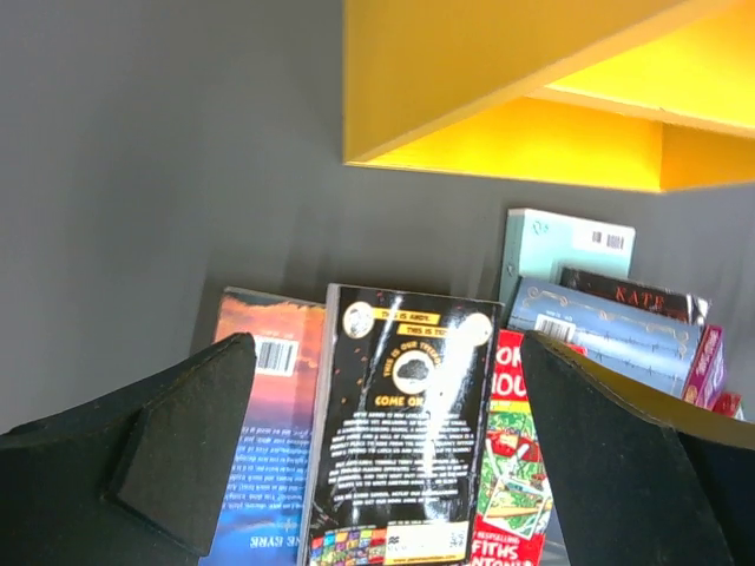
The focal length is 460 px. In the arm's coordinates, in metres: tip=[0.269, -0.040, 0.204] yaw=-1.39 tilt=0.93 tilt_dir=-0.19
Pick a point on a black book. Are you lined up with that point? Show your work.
Black book: at (407, 364)
Where the gripper would land if it went straight down: (280, 307)
Error right in the image ≈ 0.083 m
Error up in the image ≈ -0.042 m
Image right, in the arm's axes = (cos(yaw), sin(yaw)) = (cos(-1.39), sin(-1.39)) = (0.180, -0.984)
Image up, in the arm's axes = (-sin(yaw), cos(yaw)) = (0.984, 0.180)
Move = error right · image right + error up · image up = 0.083 · (0.180, -0.984) + (-0.042) · (0.984, 0.180) = (-0.026, -0.089) m
Goal = tip + move = (0.269, -0.040) + (-0.026, -0.089) = (0.243, -0.129) m
Distance to move = √((-0.026)² + (-0.089)²) = 0.093 m
Lined up (within 0.02 m)? 0.093 ≥ 0.02, so no
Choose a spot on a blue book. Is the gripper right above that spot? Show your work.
Blue book: at (649, 347)
Where the gripper would land if it went straight down: (280, 307)
Error right in the image ≈ 0.275 m
Error up in the image ≈ -0.038 m
Image right, in the arm's axes = (cos(yaw), sin(yaw)) = (cos(-1.39), sin(-1.39)) = (0.180, -0.984)
Image up, in the arm's axes = (-sin(yaw), cos(yaw)) = (0.984, 0.180)
Move = error right · image right + error up · image up = 0.275 · (0.180, -0.984) + (-0.038) · (0.984, 0.180) = (0.012, -0.277) m
Goal = tip + move = (0.269, -0.040) + (0.012, -0.277) = (0.281, -0.317) m
Distance to move = √(0.012² + (-0.277)²) = 0.277 m
Lined up (within 0.02 m)? 0.277 ≥ 0.02, so no
